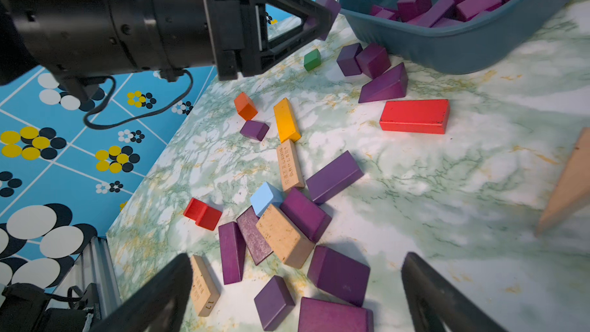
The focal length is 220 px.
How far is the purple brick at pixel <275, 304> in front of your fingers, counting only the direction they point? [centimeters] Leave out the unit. 5.2
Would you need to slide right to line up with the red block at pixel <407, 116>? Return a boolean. true
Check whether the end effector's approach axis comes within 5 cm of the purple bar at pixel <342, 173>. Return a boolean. false
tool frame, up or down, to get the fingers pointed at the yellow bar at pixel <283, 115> down
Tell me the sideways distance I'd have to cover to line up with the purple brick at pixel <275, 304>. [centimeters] left 1.5
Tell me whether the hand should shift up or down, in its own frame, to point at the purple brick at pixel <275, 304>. down
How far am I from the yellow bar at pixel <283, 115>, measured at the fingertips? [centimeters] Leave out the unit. 26.9
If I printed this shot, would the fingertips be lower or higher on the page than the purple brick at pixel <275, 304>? higher
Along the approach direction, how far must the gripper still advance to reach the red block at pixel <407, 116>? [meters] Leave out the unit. 0.148
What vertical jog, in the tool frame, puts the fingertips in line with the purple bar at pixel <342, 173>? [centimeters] down 4.4
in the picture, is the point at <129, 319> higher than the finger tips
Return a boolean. false
